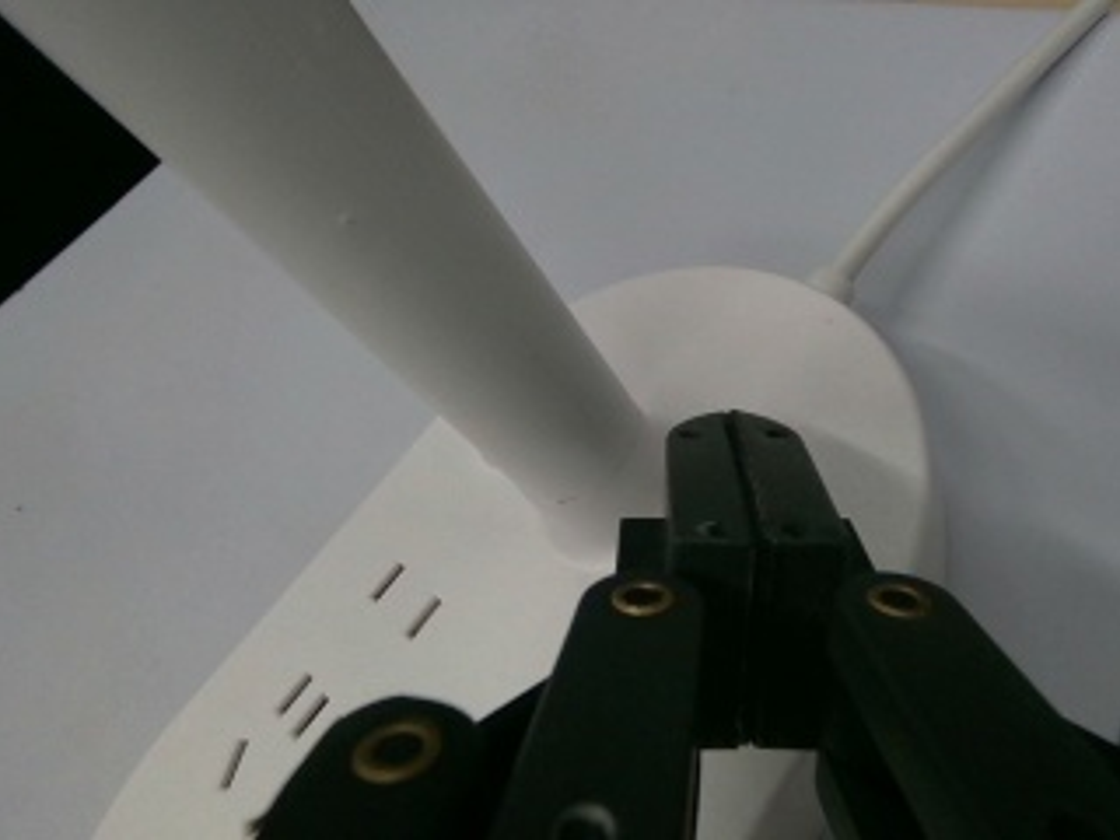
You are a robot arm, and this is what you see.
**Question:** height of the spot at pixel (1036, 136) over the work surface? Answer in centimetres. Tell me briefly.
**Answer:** Relative to the work surface, the height of the spot at pixel (1036, 136) is 0.0 cm.

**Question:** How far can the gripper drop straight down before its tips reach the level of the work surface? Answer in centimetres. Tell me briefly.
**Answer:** To bring its tips level with the work surface, the hand must descend 3.9 cm.

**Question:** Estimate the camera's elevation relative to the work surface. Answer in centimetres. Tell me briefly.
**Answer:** The camera is 13.1 cm above the work surface.

